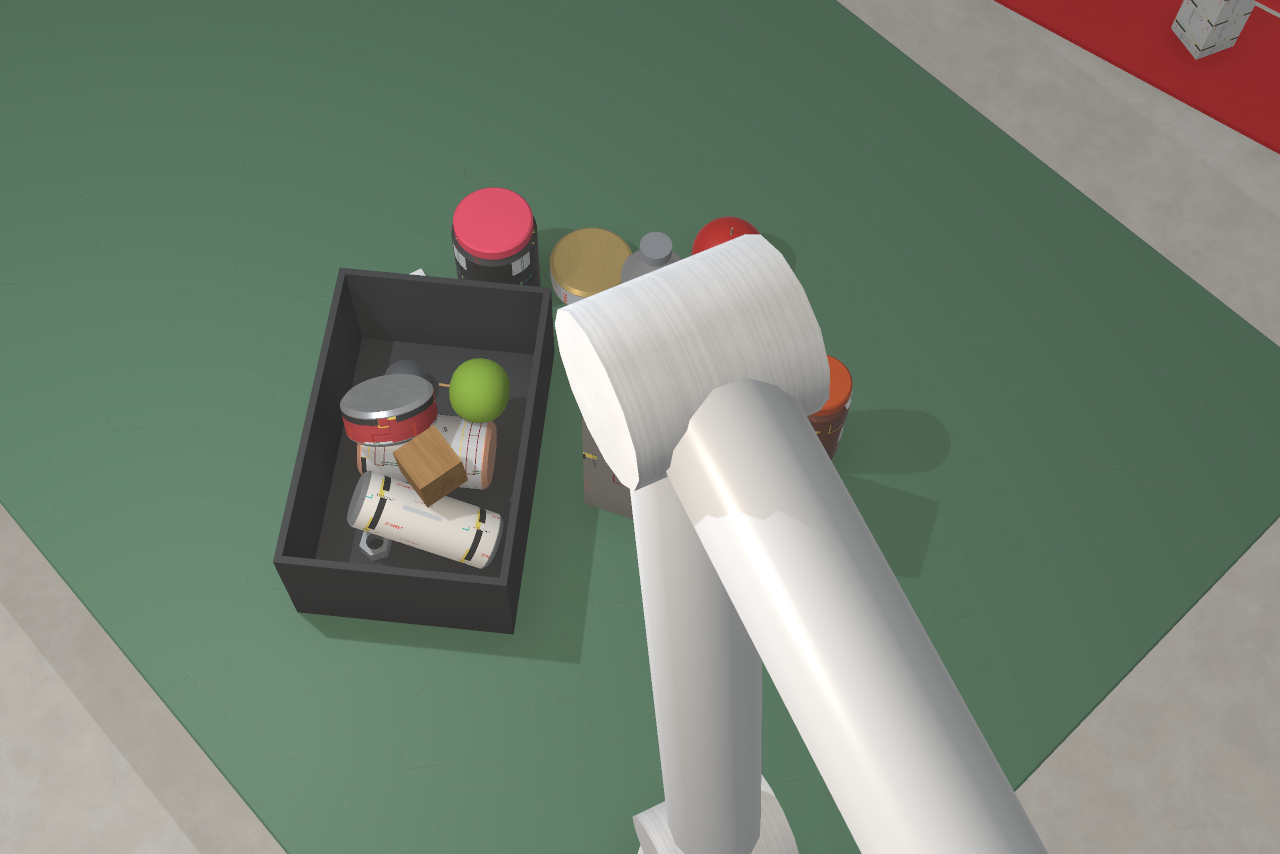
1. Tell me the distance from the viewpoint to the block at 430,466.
1.36 m
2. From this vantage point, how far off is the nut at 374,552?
1.43 m
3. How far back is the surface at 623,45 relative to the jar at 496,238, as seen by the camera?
0.27 m
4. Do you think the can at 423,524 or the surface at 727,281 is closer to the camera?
the surface at 727,281
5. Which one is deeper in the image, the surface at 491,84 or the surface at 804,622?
the surface at 491,84
